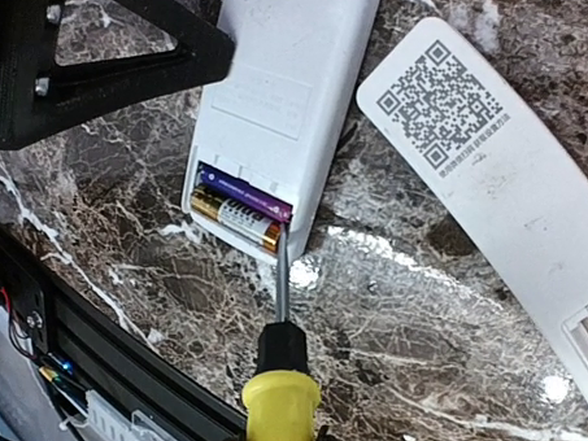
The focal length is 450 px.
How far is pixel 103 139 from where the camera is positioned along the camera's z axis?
8.59 inches

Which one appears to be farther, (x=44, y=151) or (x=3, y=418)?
(x=3, y=418)

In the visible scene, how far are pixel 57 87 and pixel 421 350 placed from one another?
0.495 feet

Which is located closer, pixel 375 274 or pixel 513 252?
pixel 513 252

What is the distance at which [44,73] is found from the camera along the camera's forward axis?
4.19 inches

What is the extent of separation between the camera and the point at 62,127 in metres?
0.119

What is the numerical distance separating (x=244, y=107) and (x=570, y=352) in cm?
12.8

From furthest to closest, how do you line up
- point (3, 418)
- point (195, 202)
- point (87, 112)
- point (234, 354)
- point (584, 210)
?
point (3, 418) > point (234, 354) > point (195, 202) > point (87, 112) > point (584, 210)

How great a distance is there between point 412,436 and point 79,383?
0.262 m

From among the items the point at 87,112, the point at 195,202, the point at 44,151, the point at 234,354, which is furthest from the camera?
the point at 44,151

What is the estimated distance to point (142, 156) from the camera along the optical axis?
0.672 ft

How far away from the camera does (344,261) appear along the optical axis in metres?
0.161

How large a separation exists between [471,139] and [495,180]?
0.012 meters

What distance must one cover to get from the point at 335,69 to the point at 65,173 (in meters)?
0.191

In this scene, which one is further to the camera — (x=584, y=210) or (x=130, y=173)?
(x=130, y=173)

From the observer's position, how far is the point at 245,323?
0.635 feet

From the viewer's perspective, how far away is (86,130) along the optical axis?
0.737ft

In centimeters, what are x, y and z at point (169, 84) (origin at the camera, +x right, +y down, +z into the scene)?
(-4.0, -4.4, 13.6)

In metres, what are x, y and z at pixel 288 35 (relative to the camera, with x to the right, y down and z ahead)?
(-0.001, -0.059, 0.133)

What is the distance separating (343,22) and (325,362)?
5.05 inches

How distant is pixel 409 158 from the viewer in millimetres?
119

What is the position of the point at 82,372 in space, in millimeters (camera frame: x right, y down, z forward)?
(-161, 116, 300)

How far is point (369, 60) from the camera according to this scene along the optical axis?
13.8 cm
